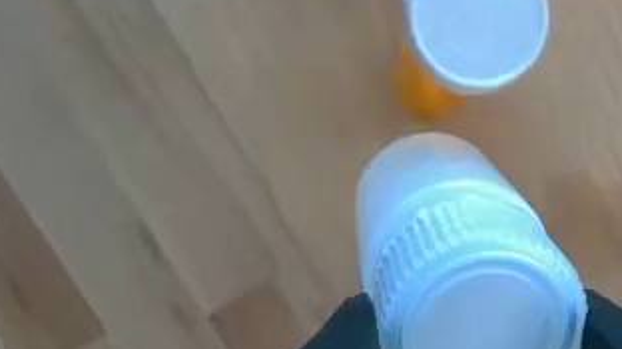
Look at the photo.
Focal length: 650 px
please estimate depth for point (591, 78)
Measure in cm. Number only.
17.2
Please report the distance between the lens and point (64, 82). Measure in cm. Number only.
32.8
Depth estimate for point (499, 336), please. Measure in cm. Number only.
9.0
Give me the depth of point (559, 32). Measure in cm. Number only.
17.3
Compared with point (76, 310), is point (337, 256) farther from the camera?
No
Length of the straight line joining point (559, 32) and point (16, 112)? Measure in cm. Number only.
25.7
